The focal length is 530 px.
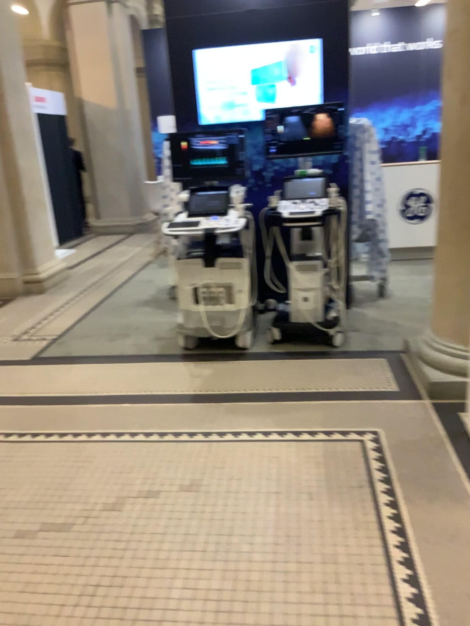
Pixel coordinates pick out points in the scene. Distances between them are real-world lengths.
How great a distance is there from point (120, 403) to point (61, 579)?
1.35 m

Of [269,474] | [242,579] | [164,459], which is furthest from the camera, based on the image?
[164,459]

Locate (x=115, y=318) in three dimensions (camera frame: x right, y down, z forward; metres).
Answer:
(-1.06, 0.10, 4.68)

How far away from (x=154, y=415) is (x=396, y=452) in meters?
1.33

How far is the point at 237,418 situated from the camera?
115 inches

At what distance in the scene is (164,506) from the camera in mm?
2236

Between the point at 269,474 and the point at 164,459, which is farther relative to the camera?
the point at 164,459

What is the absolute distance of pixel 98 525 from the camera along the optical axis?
2.15m

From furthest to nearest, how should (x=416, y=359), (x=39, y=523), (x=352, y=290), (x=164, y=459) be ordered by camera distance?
(x=352, y=290) > (x=416, y=359) > (x=164, y=459) > (x=39, y=523)

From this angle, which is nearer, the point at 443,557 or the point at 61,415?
the point at 443,557

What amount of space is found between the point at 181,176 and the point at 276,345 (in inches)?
55.5

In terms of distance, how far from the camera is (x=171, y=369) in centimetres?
362

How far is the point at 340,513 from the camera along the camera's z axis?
2117 millimetres

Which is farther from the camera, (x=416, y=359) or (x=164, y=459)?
(x=416, y=359)

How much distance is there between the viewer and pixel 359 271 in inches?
186

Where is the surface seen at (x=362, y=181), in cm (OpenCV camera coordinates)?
(103, -101, 422)

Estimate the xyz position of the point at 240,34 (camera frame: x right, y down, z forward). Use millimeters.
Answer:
(46, -2100, 4051)

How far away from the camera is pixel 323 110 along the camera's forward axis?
4.04m

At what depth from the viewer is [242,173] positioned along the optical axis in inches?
149

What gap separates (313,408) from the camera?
9.68 ft

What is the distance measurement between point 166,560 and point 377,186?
3440 millimetres

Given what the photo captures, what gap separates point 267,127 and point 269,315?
1443 mm

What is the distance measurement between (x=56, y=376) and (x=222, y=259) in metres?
1.44
